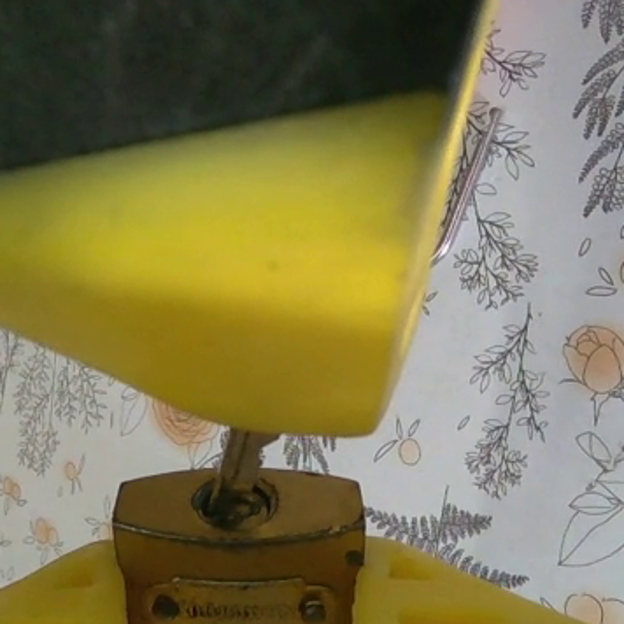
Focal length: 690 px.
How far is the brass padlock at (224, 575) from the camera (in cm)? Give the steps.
Real size ≈ 2.8 cm
Edges: (123, 575), (356, 575)
Size in pixels = 356 - 123 = 233 px
Depth = focal length * real size / size in pixels = 690 * 2.8 / 233 = 8.3 cm
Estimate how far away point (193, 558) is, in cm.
7.7
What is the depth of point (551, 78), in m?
0.201
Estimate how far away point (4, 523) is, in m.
0.384
